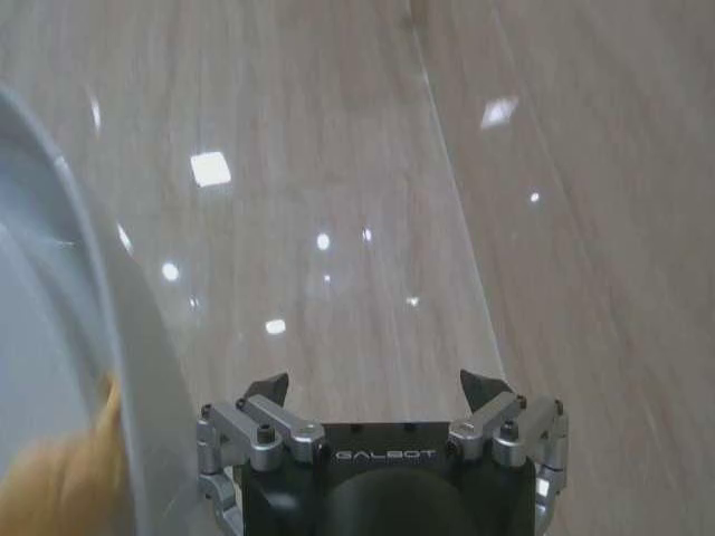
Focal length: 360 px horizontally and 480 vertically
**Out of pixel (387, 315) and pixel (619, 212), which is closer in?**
pixel (619, 212)

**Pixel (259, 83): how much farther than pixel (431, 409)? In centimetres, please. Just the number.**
18.7

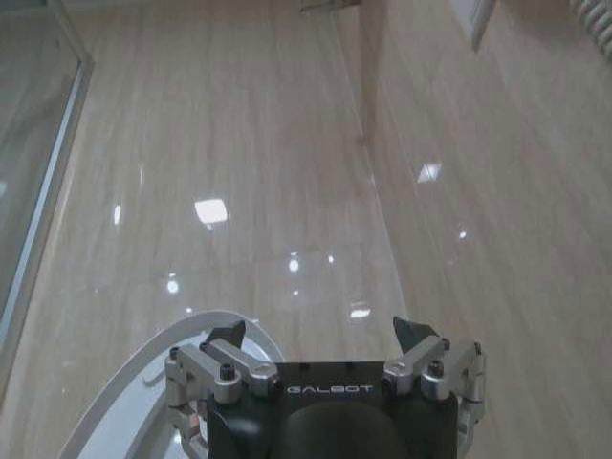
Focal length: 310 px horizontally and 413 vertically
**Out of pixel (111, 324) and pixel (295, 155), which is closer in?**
pixel (111, 324)

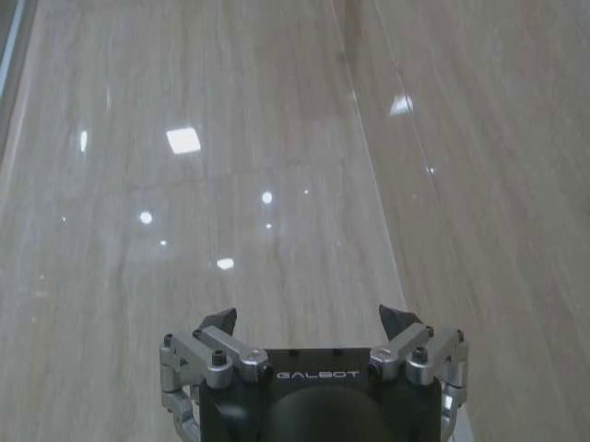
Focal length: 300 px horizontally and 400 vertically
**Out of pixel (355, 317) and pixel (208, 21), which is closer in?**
pixel (355, 317)

